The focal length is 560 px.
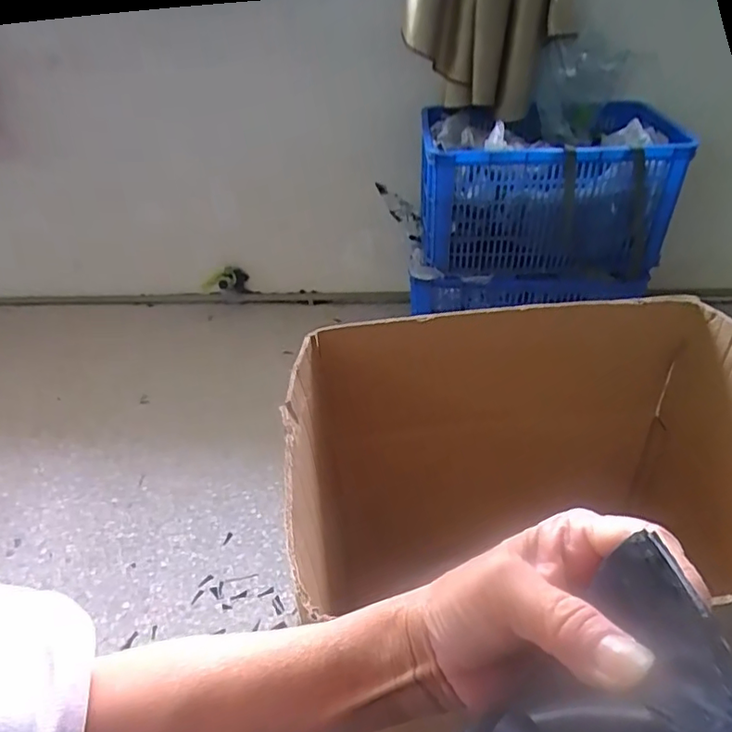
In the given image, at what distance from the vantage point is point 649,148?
4.035 feet

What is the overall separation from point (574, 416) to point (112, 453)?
1257 millimetres

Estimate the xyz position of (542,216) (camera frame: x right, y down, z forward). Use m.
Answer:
(0.429, -0.364, 1.358)

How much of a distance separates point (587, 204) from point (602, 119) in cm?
37.4

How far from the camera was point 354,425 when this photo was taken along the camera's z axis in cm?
96.9

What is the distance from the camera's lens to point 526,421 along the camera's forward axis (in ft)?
3.195

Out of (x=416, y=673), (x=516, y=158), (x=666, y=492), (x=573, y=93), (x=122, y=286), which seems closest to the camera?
(x=416, y=673)

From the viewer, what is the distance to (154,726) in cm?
24.9

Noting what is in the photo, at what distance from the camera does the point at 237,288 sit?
7.664 ft

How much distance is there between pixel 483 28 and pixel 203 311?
1.603 m

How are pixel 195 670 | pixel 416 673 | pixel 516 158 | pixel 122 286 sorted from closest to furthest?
pixel 416 673 → pixel 195 670 → pixel 516 158 → pixel 122 286

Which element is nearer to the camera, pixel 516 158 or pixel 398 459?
pixel 398 459

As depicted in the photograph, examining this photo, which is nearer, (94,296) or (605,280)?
(605,280)

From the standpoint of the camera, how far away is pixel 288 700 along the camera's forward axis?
243 millimetres

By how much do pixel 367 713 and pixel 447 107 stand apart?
1.518 meters

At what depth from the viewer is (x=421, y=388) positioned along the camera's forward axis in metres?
0.921

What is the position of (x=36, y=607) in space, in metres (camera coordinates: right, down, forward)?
(-0.160, 0.117, 0.271)

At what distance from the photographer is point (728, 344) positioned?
750 mm

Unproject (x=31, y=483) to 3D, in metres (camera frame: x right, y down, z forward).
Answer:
(-0.897, 0.315, 1.500)

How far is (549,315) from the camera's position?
0.827 meters

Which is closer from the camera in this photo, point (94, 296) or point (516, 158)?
point (516, 158)

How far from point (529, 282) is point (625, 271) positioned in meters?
0.240

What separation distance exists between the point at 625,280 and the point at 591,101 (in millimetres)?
488
